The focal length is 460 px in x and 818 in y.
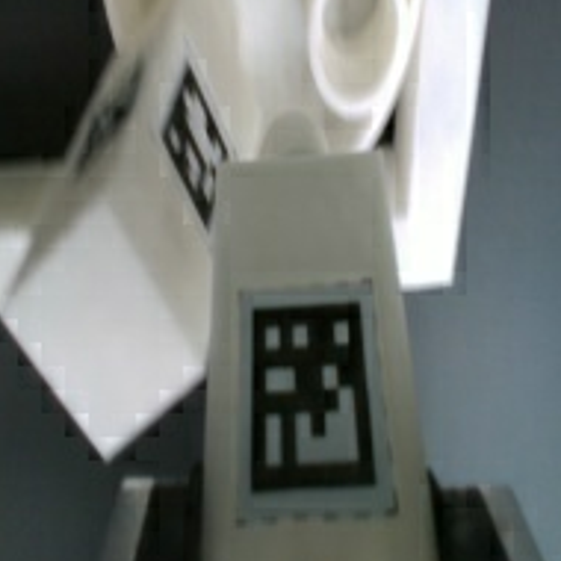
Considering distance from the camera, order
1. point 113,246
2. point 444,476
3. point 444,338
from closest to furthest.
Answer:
point 113,246, point 444,338, point 444,476

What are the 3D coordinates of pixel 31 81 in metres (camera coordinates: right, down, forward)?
(-0.102, -0.046, 0.191)

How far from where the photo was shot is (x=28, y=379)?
0.251 m

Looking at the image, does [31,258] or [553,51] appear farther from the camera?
[553,51]

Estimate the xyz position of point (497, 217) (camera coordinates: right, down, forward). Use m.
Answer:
(0.098, -0.016, 0.212)

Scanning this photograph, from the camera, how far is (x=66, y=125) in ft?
0.650

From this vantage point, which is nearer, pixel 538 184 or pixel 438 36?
pixel 438 36

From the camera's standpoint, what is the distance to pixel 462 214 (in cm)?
21.1

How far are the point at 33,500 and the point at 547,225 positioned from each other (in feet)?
0.967

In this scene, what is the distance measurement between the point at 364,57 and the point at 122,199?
0.326 ft

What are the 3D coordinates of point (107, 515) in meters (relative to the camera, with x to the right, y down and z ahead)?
(-0.106, 0.081, 0.290)

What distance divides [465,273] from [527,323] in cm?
3.9

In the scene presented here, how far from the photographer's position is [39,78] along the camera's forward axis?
7.52 inches

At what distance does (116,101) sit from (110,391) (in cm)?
4.7

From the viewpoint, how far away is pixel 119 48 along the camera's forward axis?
15.5cm

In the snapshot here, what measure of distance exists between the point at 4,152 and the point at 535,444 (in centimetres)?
28.2

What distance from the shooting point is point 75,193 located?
0.118 meters

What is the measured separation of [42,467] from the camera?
27.5 cm

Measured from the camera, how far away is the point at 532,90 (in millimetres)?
191

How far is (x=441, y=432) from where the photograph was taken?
261 millimetres

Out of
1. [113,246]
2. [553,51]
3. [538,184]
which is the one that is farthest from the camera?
[538,184]

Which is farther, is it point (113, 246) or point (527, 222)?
point (527, 222)

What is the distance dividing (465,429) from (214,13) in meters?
0.192
